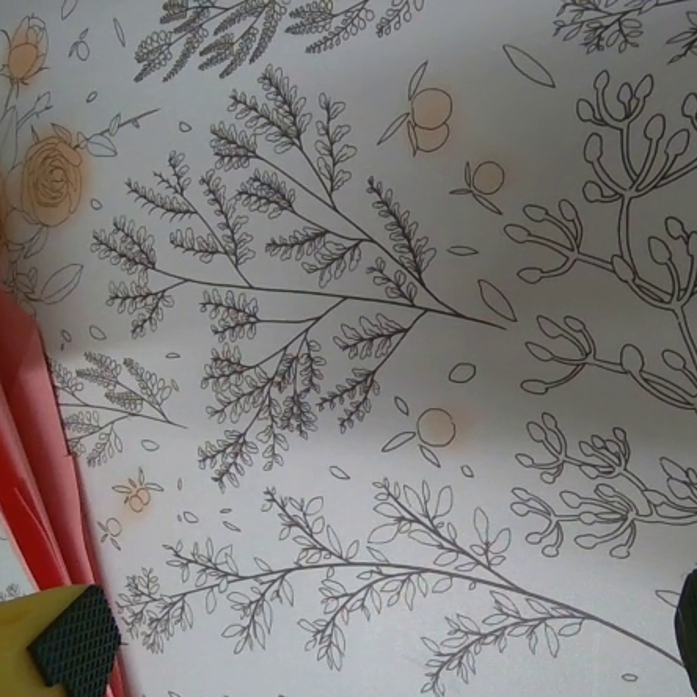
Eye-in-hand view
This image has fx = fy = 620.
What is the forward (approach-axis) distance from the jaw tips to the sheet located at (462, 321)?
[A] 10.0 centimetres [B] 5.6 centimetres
B
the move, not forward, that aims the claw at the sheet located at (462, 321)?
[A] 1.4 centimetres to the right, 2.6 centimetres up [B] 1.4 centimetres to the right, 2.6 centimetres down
A
